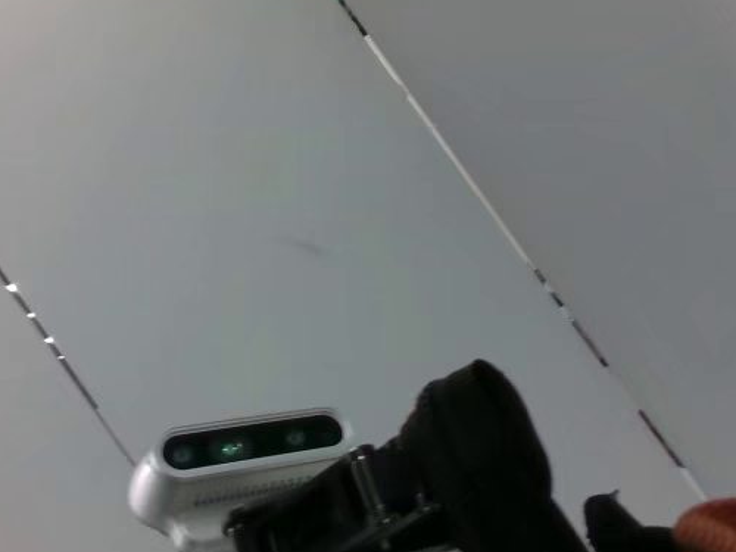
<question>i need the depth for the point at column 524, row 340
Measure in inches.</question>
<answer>about 32.4in</answer>
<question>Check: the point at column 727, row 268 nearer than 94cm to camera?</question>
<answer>yes</answer>
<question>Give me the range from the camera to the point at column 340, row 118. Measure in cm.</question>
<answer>about 83.1cm</answer>
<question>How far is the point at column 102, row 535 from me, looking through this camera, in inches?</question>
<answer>about 29.0in</answer>
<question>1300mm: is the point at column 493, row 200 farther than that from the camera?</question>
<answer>no</answer>
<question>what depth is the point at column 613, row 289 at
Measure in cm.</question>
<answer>about 74.2cm</answer>
